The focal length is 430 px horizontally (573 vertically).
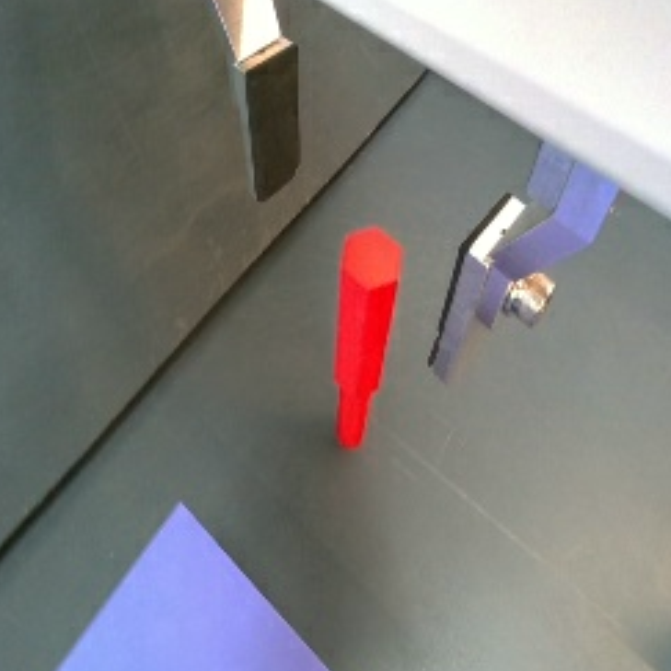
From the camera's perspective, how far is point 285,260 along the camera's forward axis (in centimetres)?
28.5

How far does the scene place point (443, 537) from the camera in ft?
0.682

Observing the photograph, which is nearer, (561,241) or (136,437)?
(561,241)

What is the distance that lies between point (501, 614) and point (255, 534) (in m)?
0.115

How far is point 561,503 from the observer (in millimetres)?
219

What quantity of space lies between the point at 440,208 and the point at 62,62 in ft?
0.776

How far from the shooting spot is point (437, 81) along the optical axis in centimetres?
39.1

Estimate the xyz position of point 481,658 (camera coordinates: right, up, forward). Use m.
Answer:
(0.063, -0.105, 0.185)

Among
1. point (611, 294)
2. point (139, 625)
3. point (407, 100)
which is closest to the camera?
point (139, 625)

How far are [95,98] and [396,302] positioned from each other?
18.5 centimetres

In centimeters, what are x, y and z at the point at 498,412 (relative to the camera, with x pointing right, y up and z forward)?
(9.0, -3.2, 24.1)

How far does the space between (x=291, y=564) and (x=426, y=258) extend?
17.1 centimetres

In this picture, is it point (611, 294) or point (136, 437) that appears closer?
point (136, 437)

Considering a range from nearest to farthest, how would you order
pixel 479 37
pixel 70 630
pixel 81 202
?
1. pixel 479 37
2. pixel 70 630
3. pixel 81 202

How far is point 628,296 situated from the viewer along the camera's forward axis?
0.284m

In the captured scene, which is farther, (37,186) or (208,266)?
(208,266)

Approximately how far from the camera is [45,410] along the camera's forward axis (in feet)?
0.650

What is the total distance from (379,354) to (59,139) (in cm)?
17.1

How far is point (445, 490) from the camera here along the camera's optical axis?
0.219 m

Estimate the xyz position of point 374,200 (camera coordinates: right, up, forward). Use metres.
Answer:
(0.028, 0.074, 0.316)

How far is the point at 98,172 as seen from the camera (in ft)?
0.702

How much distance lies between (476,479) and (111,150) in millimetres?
226

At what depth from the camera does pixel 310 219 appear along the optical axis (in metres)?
0.304
